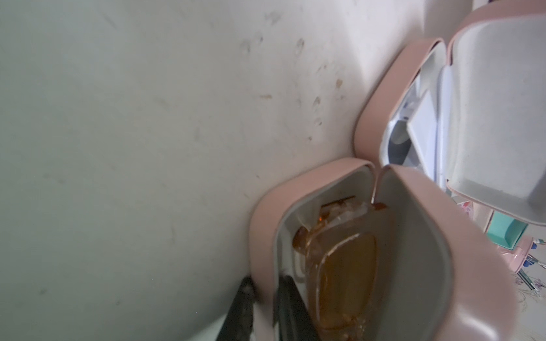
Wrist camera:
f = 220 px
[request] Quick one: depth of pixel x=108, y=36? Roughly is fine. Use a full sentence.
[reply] The distance from the camera to pixel x=108, y=36 is 4 centimetres.
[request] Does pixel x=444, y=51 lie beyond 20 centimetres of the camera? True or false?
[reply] False
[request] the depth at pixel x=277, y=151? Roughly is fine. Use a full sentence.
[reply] The z-distance from the camera to pixel x=277, y=151 is 8 centimetres.
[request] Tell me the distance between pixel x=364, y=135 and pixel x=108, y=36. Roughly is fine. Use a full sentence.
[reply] The 3D distance between pixel x=364, y=135 and pixel x=108, y=36 comes to 10 centimetres.
